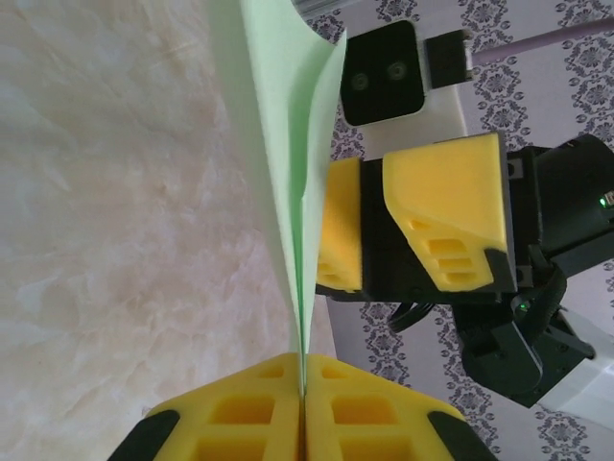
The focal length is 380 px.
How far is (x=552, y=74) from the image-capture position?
0.618 m

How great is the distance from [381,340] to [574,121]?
497 millimetres

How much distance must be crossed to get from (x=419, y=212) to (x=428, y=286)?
0.068m

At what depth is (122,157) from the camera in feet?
0.828

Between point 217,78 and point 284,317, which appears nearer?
point 217,78

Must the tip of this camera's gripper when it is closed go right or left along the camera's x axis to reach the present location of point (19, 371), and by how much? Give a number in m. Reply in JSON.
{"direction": "left", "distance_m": 0.128}

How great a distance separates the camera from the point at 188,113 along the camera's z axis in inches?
13.34

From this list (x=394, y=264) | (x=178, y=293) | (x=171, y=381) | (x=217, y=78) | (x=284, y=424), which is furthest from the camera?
(x=217, y=78)

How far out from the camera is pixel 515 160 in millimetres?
147

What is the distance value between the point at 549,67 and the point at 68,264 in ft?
2.424

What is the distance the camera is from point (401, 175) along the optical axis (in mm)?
93

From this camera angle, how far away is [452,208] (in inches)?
3.68

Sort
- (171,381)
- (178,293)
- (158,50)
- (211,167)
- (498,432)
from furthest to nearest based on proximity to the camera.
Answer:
1. (498,432)
2. (211,167)
3. (158,50)
4. (178,293)
5. (171,381)

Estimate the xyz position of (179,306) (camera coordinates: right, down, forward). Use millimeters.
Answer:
(-90, 55, 282)

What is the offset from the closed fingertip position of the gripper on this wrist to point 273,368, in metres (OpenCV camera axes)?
(-0.007, -0.005, -0.012)

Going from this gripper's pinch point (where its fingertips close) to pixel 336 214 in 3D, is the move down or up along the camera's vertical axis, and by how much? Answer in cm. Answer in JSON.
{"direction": "up", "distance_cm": 4.1}

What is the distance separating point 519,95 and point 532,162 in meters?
0.598

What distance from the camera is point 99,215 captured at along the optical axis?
8.90 inches

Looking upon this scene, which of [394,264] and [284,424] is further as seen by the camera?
[394,264]

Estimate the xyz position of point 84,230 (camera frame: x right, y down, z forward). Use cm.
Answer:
(-12.4, -0.2, 21.5)

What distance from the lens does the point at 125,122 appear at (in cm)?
26.0

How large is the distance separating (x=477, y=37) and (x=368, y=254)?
0.657 meters

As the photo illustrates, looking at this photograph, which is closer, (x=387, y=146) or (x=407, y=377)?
(x=387, y=146)

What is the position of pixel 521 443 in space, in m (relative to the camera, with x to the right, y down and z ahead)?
(0.388, 0.368, 0.656)

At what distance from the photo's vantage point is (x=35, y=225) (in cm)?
18.8

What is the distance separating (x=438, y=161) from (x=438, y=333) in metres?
0.654

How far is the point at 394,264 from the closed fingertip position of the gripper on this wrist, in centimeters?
7.7
